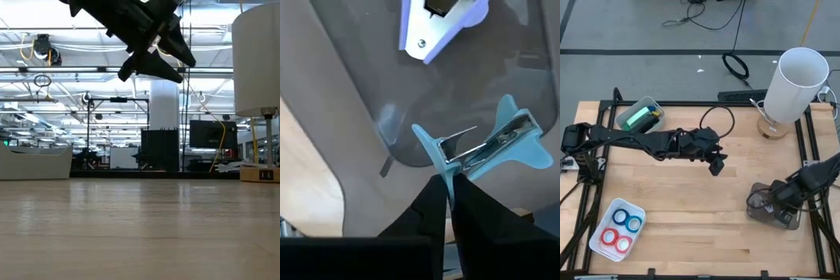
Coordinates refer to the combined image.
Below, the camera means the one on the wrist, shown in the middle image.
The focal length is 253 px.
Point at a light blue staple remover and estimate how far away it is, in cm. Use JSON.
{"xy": [488, 146], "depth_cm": 11.2}
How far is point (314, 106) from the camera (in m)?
0.189
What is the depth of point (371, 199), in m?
0.230
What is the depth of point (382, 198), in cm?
22.7
